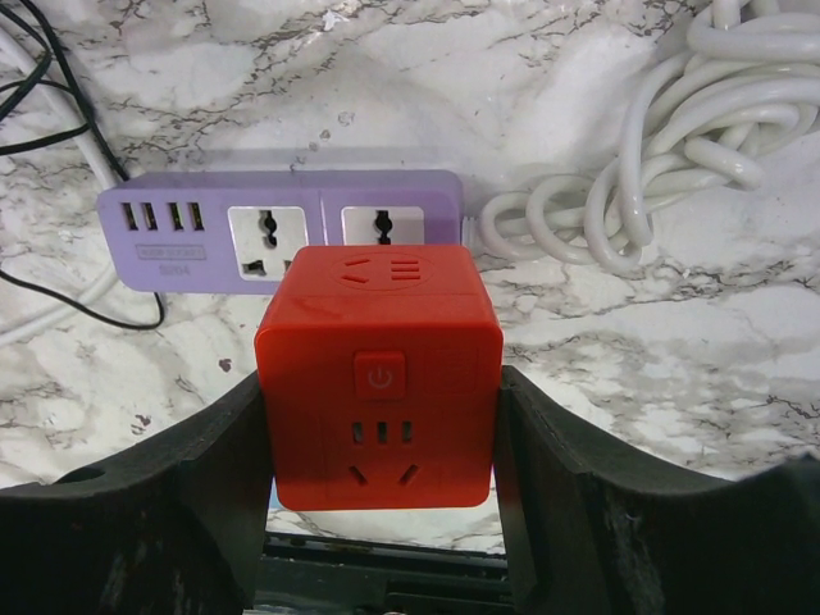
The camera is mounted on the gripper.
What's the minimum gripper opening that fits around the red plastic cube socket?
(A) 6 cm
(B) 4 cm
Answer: (A)
